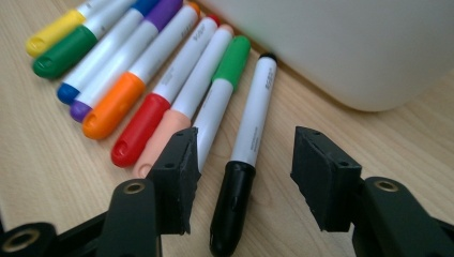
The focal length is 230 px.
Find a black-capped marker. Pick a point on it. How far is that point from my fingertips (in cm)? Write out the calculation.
Where the fingertips would meet: at (245, 142), depth: about 11.2 cm
Black-capped marker: at (227, 222), depth: about 10.8 cm
Ahead = object depth - fingertip depth = 10.8 - 11.2 = -0.4 cm
Right of the fingertips: about -0.8 cm
Down from the fingertips: about 3.7 cm
Distance = sqrt(ahead^2 + right^2 + down^2) = sqrt((-0.4)^2 + (-0.8)^2 + 3.7^2) = 3.8 cm
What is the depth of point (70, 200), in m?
0.128
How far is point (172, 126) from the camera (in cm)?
13.5
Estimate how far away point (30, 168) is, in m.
0.135
